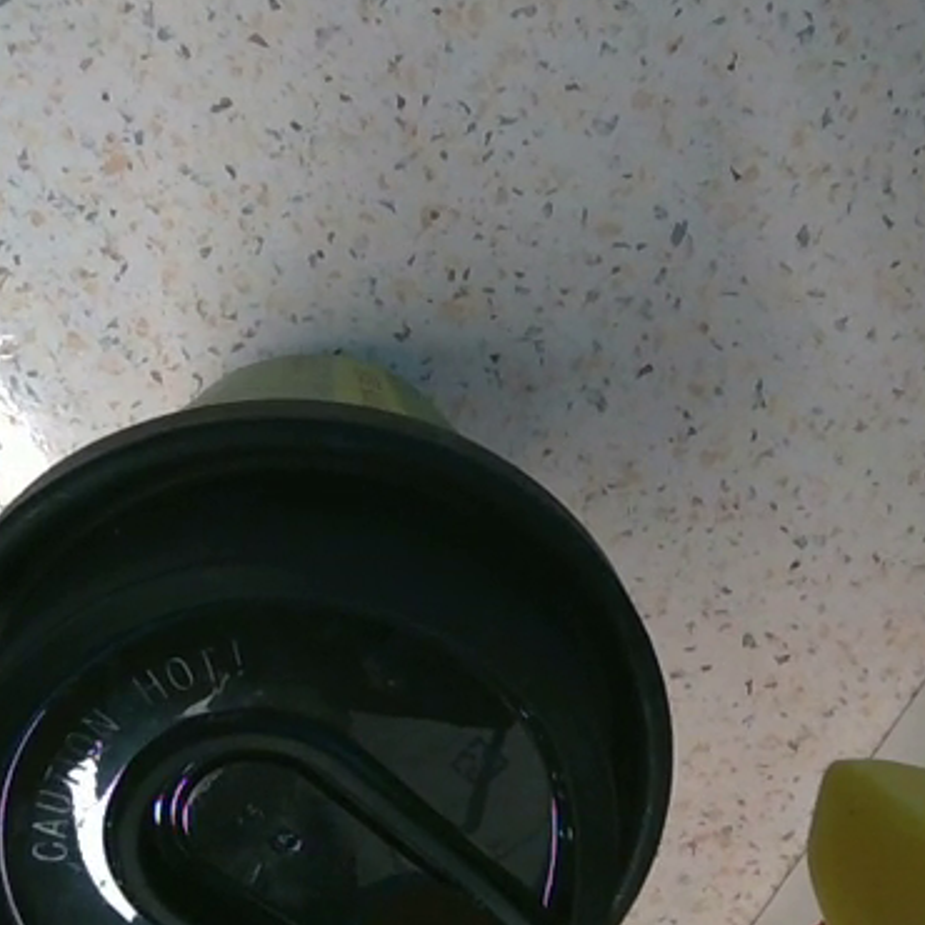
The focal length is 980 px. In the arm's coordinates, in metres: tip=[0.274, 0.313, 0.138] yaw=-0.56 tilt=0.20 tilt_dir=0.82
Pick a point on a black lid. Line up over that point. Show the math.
Black lid: at (288, 703)
Spot straight below the gripper: (379, 788)
Gap right in the picture ~ -0.009 m
Gap up in the picture ~ 0.009 m
Picture right, in the arm's axes = (cos(yaw), sin(yaw)) = (cos(-0.56), sin(-0.56)) = (0.847, -0.531)
Picture up, in the arm's axes = (-sin(yaw), cos(yaw)) = (0.531, 0.847)
Move = gap right * picture right + gap up * picture up = -0.009 * (0.847, -0.531) + 0.009 * (0.531, 0.847) = (-0.003, 0.012) m
Target = tip + move = (0.274, 0.313) + (-0.003, 0.012) = (0.271, 0.325) m
Distance to move = sqrt((-0.003)**2 + 0.012**2) = 0.012 m
Already lined up (within 0.02 m)? 0.012 < 0.02, so yes
